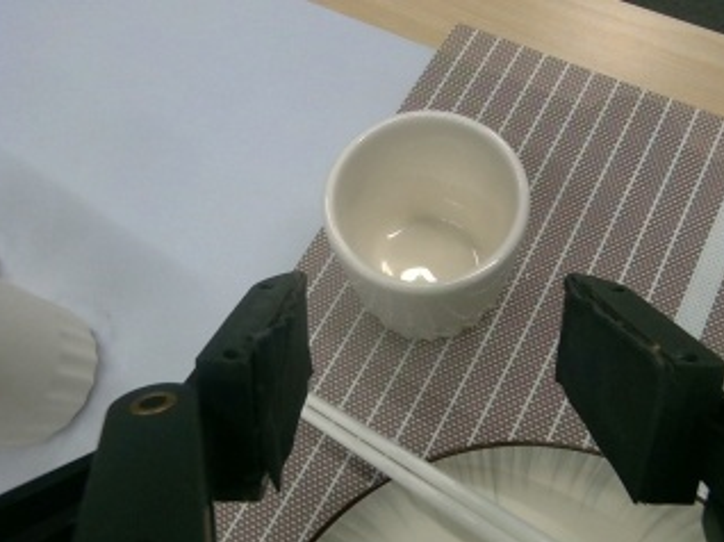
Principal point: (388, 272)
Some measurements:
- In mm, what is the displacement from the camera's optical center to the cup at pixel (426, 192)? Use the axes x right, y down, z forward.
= (15, -33, 201)
